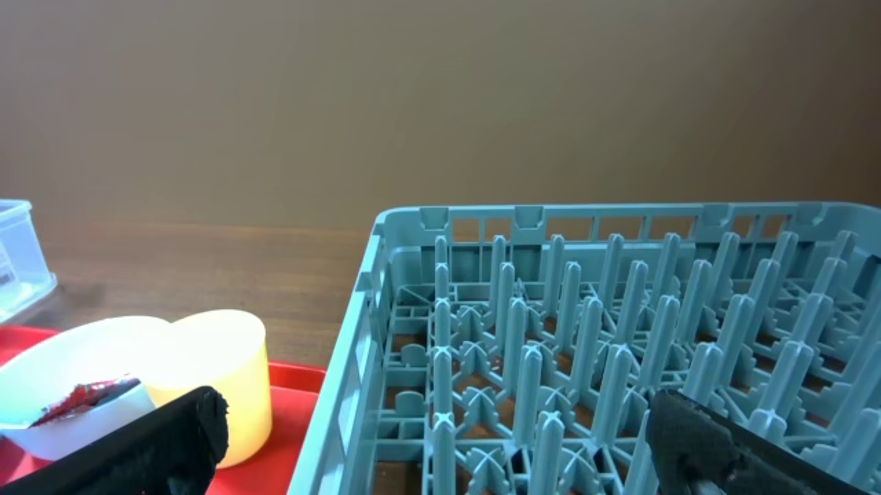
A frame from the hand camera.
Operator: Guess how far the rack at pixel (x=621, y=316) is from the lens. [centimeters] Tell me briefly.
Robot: It's roughly 38.0 centimetres from the lens.
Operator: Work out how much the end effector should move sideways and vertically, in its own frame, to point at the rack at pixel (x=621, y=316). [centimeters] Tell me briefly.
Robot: Go 15.6 centimetres right and 14.2 centimetres down.
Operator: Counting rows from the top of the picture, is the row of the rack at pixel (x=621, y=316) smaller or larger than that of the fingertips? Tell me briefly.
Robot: The row number is smaller for the rack at pixel (x=621, y=316).
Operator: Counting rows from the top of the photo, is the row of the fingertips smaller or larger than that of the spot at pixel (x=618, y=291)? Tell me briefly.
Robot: The row number is larger for the fingertips.
